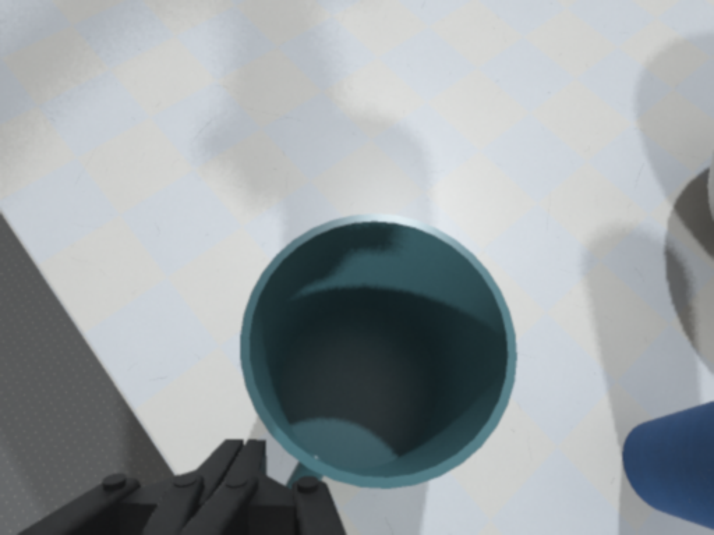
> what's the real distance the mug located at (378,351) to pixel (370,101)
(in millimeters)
The vector from the mug located at (378,351) to pixel (370,101) has a length of 179 mm.
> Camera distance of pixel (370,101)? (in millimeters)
Pixel (370,101) is at a depth of 327 mm.
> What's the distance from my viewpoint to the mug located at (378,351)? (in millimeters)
The z-distance from the camera to the mug located at (378,351) is 256 mm.
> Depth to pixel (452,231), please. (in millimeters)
Seen from the camera, pixel (452,231) lies at a depth of 291 mm.
